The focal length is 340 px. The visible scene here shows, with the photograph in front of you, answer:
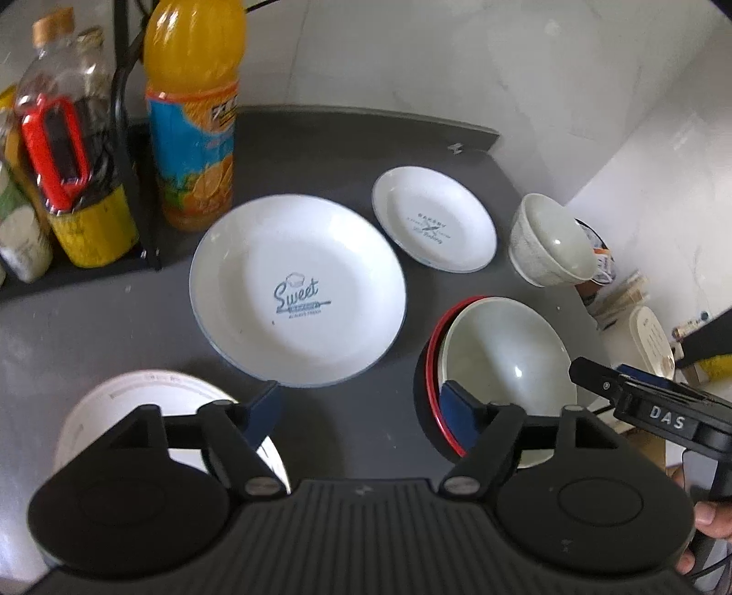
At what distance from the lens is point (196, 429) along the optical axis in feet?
0.283

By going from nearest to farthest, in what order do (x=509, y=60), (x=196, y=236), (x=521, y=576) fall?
1. (x=521, y=576)
2. (x=196, y=236)
3. (x=509, y=60)

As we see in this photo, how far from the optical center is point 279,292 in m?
0.332

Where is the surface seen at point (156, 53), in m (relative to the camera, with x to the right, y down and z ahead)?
(-0.144, -0.177, 0.156)

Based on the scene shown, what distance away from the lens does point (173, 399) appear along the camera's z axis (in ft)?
0.785

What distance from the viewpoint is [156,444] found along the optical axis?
0.069m

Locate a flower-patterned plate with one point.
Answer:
[137,403]

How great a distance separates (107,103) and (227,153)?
128 millimetres

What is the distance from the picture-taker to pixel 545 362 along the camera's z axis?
1.030ft

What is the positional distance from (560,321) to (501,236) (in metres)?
0.160

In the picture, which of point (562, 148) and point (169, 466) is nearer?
point (169, 466)

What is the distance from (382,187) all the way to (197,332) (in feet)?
0.926

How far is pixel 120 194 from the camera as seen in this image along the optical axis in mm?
226

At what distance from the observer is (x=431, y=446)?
1.022 feet

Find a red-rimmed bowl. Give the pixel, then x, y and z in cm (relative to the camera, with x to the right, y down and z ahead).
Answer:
(431, 366), at (5.4, 4.8, 25.8)

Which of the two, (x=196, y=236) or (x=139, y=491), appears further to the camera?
(x=196, y=236)

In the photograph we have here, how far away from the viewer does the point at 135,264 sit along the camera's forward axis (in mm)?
284

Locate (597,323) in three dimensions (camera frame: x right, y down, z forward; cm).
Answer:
(66.6, 5.3, 79.5)

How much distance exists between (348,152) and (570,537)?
0.509m

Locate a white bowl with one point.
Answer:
[503, 362]
